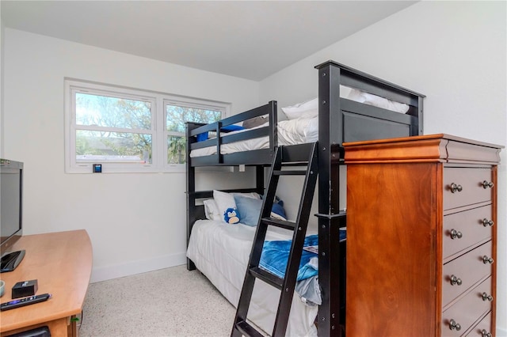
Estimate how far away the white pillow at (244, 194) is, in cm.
329.3
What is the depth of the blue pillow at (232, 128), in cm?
267.6
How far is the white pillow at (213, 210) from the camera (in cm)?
300.0
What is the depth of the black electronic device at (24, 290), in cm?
107.7
